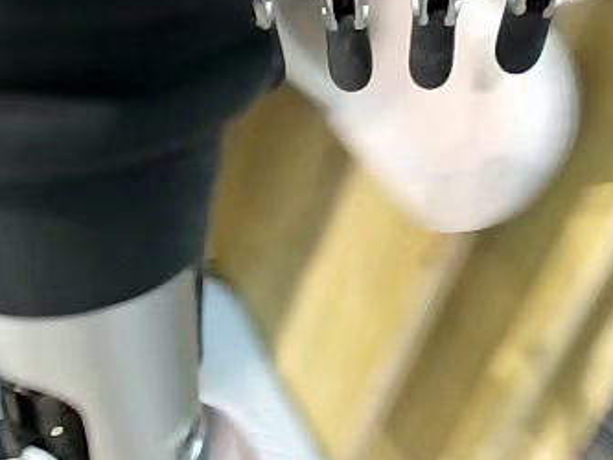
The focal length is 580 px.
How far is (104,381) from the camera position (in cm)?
5.7

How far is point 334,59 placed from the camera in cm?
16.6

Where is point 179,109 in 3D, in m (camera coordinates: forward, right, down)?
(0.048, -0.011, -0.010)

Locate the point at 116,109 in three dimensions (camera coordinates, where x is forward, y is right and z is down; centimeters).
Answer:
(4.4, -1.5, -0.9)

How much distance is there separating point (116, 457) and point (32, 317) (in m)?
0.023

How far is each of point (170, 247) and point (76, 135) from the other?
0.014 metres

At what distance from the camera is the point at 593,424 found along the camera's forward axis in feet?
1.751

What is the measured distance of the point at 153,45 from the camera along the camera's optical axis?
0.046m

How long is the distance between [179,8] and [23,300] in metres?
0.028

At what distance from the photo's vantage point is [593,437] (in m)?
0.617

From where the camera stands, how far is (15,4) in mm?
39

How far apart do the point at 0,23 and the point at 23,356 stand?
29 millimetres

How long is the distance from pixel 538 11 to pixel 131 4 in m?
0.130

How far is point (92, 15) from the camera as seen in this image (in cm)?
4.2

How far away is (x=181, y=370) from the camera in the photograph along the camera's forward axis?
6.4 centimetres

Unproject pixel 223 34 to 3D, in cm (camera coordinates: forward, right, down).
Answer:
(5.2, -0.7, -1.8)

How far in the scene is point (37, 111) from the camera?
0.139ft

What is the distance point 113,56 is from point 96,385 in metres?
0.032
